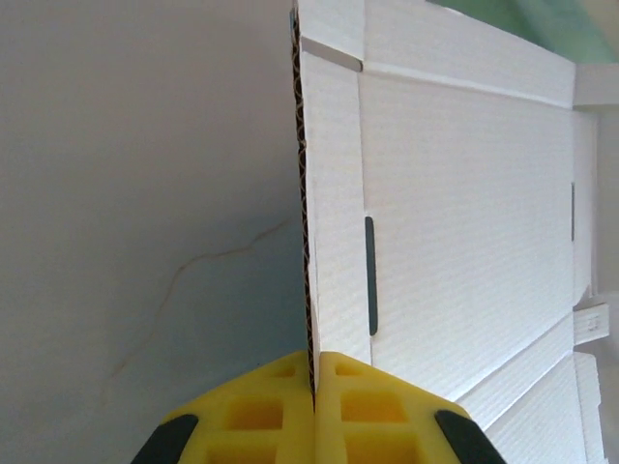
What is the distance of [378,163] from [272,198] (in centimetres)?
11.5

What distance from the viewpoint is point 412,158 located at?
129 millimetres

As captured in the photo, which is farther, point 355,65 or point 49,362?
point 49,362

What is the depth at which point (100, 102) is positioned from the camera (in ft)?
0.616

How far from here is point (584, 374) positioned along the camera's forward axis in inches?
9.93

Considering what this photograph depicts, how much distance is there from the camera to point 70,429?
0.445 ft

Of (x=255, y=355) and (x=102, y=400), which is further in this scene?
(x=255, y=355)

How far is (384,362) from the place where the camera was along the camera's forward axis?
12.5 cm

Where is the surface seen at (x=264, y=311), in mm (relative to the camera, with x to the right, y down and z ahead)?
(-23, 41, 194)

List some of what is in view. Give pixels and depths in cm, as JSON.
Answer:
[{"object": "box", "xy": [463, 193], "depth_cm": 15.2}]

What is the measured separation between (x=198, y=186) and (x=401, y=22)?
5.00 inches

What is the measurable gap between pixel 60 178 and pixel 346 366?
6.01 inches

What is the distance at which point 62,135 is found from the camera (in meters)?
0.172

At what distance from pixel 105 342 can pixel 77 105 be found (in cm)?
11.3

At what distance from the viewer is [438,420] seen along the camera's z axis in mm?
61

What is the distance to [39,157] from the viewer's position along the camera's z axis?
163 mm

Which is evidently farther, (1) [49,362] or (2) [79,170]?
(2) [79,170]

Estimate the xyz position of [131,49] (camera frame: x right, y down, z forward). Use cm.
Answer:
(-9.9, -10.1, 20.9)
